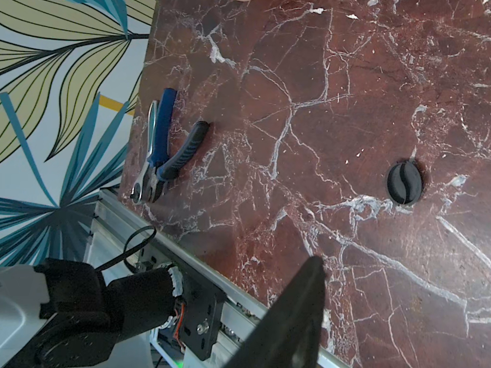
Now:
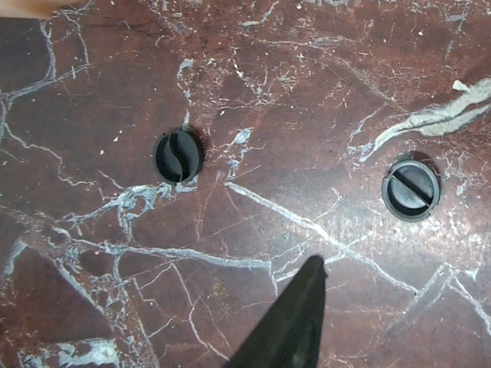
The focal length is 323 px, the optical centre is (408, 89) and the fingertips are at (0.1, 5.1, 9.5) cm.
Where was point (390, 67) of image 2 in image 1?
out of view
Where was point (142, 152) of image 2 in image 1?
[376, 170]
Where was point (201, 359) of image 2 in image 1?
[392, 360]
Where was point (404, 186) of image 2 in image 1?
out of view
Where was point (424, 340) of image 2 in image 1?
out of view
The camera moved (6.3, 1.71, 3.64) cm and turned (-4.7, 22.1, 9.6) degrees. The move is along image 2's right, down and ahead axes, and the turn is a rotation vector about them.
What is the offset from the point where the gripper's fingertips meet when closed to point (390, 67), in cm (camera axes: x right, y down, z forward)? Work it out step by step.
Match in image 1: out of view, so can't triangulate
Depth ≈ 20.6 cm
Right of the camera = (x − centre x) × depth / focal length = (390 − 408) × 20.6 / 323 = -1.1 cm
Down from the camera = (y − centre y) × depth / focal length = (67 − 89) × 20.6 / 323 = -1.4 cm
From the fingertips = (right, down, depth) − fingertips = (-1.1, -1.4, 20.6) − (0.1, 5.1, 9.5) = (-1.2, -6.5, 11.1) cm
If I closed now, would that point be between the fingertips? no
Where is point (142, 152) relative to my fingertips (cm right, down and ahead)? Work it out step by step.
Match in image 1: (376, 170)
Lens distortion: small
Corrected for the turn = (376, 170) rotated by (4.7, -22.1, -9.6) degrees = (255, 165)
Shift in x = 255 − 142 = 113 px
Pixels from centre = 255 − 408 = -153 px
Depth = (focal length × move right − pixels from centre × move ahead) / shift = (323 × 6.3 − (-153) × 3.64) / 113 = (2034.9 − (-556.92)) / 113 = 2591.82 / 113 = 22.9 cm
Right of the camera ≈ -18.9 cm
Down from the camera ≈ 4.2 cm
From the fingertips = (right, down, depth) − fingertips = (-18.9, 4.2, 22.9) − (0.1, 5.1, 9.5) = (-19.0, -0.9, 13.4) cm
If I closed now, would that point be between the fingertips? no
